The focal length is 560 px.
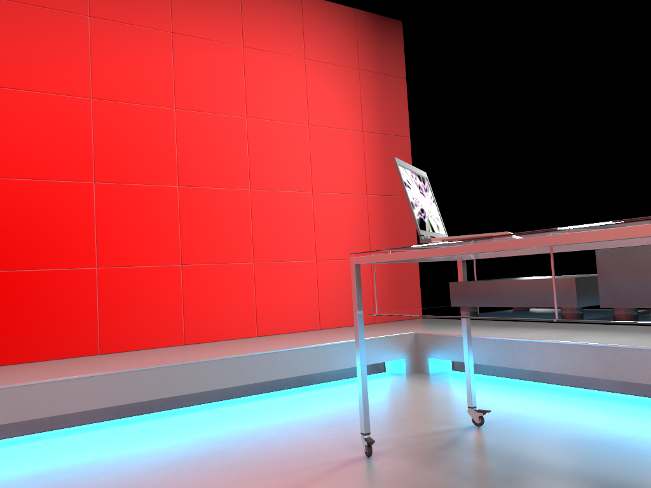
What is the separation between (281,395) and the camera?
302cm

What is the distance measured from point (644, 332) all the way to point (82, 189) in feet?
10.3

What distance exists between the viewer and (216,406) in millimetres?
2844

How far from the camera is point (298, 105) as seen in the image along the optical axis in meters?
4.11

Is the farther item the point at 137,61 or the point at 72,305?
the point at 137,61

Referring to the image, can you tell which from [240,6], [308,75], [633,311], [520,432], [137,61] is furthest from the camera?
[308,75]

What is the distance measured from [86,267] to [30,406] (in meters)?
1.07

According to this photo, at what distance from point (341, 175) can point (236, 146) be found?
86 centimetres

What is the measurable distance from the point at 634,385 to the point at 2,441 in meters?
2.78

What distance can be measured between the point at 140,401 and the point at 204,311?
92 cm

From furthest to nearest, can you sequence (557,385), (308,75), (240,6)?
(308,75)
(240,6)
(557,385)

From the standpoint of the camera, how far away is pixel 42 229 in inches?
123

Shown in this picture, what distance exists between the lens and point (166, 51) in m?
3.60

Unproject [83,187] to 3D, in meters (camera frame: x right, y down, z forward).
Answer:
(-1.40, -0.33, 3.26)

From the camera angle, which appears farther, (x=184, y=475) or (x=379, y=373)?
(x=379, y=373)

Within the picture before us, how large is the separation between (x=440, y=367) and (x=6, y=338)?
8.03ft

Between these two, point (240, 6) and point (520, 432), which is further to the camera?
point (240, 6)

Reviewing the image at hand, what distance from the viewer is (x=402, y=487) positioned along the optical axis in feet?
5.28

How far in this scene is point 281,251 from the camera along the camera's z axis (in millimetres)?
3937

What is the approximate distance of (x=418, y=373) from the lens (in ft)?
11.3

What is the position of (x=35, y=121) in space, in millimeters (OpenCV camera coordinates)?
(-1621, -687, 3148)

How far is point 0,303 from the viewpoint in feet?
9.78

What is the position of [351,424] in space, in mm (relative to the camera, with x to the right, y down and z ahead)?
(107, 749, 2342)
